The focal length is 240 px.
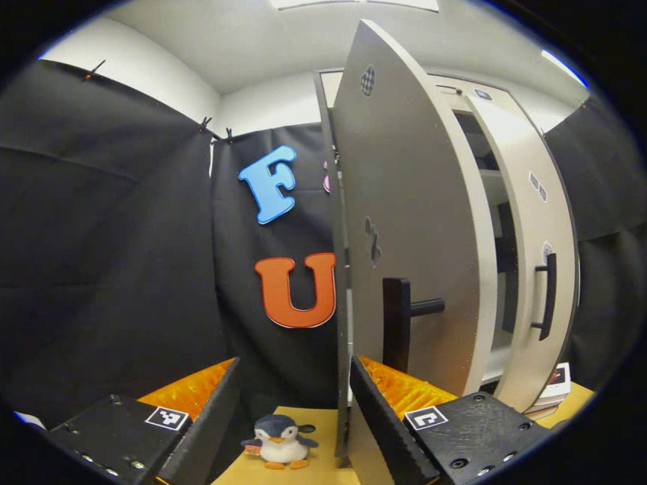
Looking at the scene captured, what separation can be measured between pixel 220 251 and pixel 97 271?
0.49 m

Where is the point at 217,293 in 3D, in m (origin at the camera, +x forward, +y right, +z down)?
(0.825, -0.402, 0.220)

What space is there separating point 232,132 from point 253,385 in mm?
1301

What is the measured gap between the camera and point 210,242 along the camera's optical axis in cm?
80.9

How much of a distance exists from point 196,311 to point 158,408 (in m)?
0.75

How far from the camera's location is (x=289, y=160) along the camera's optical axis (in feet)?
2.98

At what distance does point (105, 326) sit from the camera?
377mm

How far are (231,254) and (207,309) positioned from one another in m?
0.26

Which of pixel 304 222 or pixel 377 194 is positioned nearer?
pixel 377 194

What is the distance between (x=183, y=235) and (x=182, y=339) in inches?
15.55

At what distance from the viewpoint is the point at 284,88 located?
4.175 ft

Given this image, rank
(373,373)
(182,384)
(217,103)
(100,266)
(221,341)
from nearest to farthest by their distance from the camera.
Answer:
(182,384)
(373,373)
(100,266)
(221,341)
(217,103)

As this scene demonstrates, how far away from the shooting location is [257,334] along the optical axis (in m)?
0.82

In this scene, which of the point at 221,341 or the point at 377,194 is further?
the point at 221,341

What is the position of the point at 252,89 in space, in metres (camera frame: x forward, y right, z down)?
(1.320, -0.462, -1.259)

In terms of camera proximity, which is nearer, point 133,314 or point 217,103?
point 133,314

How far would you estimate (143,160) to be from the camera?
21.44 inches

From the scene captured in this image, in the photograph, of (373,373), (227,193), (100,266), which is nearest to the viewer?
(373,373)

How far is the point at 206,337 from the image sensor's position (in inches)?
27.56

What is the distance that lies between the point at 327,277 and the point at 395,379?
0.74 meters

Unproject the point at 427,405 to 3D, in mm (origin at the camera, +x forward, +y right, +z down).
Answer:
(74, 49, 80)

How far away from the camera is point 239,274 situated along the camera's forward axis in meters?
0.85

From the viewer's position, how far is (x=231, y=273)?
84.2 cm
